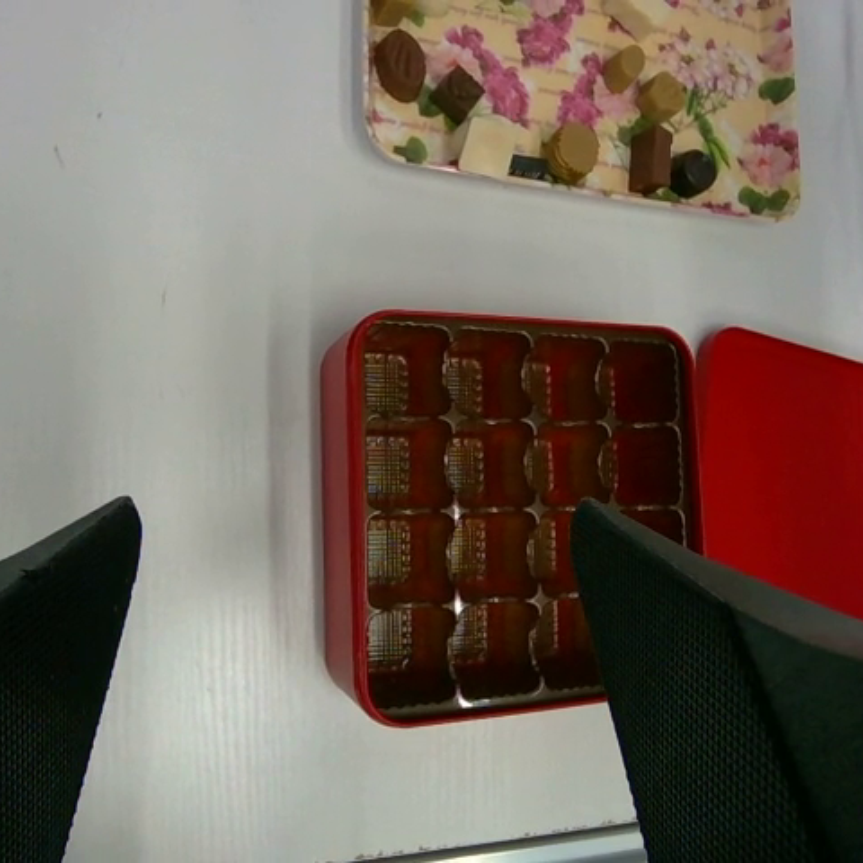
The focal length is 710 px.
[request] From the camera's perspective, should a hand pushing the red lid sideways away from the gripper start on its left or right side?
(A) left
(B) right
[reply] (A)
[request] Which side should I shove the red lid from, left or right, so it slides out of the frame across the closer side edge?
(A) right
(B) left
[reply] (B)
